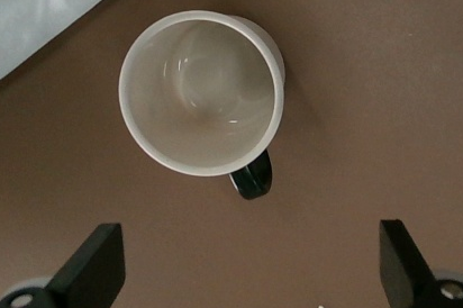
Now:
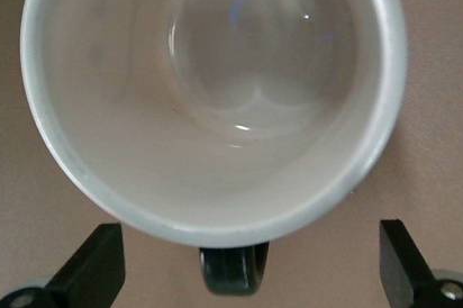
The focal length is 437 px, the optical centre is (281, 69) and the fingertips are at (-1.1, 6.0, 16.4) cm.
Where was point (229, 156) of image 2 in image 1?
[233, 136]
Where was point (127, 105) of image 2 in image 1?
[175, 130]
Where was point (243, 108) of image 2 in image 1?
[235, 110]
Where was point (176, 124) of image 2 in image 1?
[202, 131]
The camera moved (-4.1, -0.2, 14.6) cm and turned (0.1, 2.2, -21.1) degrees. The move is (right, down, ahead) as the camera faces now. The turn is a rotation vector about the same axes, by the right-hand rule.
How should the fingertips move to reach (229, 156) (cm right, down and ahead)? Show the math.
Match in image 1: (233, 136)
Lens distortion: small
Corrected for the turn = (233, 136) rotated by (-0.1, -2.2, 21.1) degrees = (195, 112)
Parallax in y = 112 - 156 = -44 px
Pixels from centre = 112 - 69 = 43 px
Depth = (focal length * move down - pixels from centre * move ahead) / parallax = (437 * (-0.2) - 43 * 14.6) / (-44) = (-87.4 - 627.8) / (-44) = -715.2 / (-44) = 16.3 cm
Right of the camera = (x - centre x) * depth / focal length = (229 - 281) * 16.3 / 437 = -1.9 cm
Down from the camera = (y - centre y) * depth / focal length = (156 - 69) * 16.3 / 437 = 3.2 cm
Offset = (right, down, depth) - fingertips = (-1.9, 3.2, 16.3) - (-1.1, 6.0, 16.4) = (-0.8, -2.8, -0.1) cm
Would the fingertips close on that exact spot? no
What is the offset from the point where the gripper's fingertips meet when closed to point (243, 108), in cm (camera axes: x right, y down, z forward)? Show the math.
Match in image 1: (235, 110)
Lens distortion: small
Corrected for the turn = (235, 110) rotated by (-0.1, -2.2, 21.1) degrees = (206, 88)
Parallax in x = 206 - 243 = -37 px
Pixels from centre = 206 - 281 = -75 px
Depth = (focal length * move right - pixels from centre * move ahead) / parallax = (437 * (-4.1) - (-75) * 14.6) / (-37) = (-1791.7 - (-1095)) / (-37) = -696.7 / (-37) = 18.8 cm
Right of the camera = (x - centre x) * depth / focal length = (243 - 281) * 18.8 / 437 = -1.6 cm
Down from the camera = (y - centre y) * depth / focal length = (108 - 69) * 18.8 / 437 = 1.7 cm
Offset = (right, down, depth) - fingertips = (-1.6, 1.7, 18.8) - (-1.1, 6.0, 16.4) = (-0.5, -4.3, 2.4) cm
Would the fingertips close on that exact spot? no
